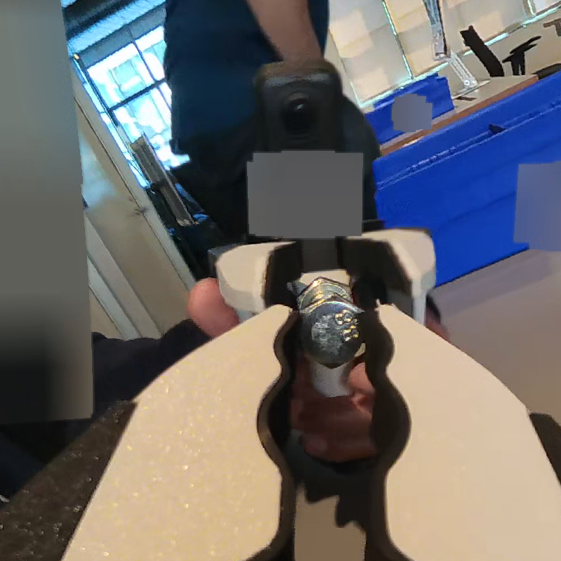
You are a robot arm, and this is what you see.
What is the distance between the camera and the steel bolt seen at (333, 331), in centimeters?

The distance from the camera to the steel bolt seen at (333, 331) is 13.4 centimeters.

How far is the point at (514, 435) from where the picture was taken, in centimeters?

The point at (514, 435) has a depth from the camera of 8.5 centimeters.

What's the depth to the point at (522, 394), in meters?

The point at (522, 394) sits 0.295 meters from the camera.

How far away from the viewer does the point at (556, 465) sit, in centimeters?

From the viewpoint of this photo, the point at (556, 465) is 7.9 centimeters away.

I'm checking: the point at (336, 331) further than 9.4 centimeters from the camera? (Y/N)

Y.

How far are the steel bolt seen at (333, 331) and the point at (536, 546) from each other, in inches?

The point at (536, 546) lies at a distance from the steel bolt seen at (333, 331) of about 2.9 inches.

